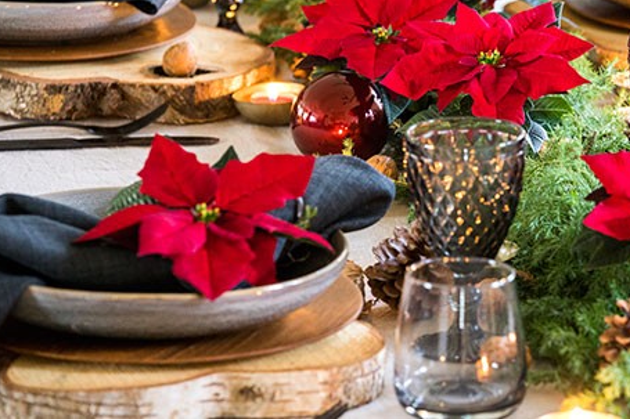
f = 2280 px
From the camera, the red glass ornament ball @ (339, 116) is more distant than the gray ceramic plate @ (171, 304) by 0.4 m.
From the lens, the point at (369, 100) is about 1.8 m away.
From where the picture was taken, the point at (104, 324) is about 1.4 m away.
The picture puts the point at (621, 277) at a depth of 1.5 m.
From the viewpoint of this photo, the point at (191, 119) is 2.0 m away.
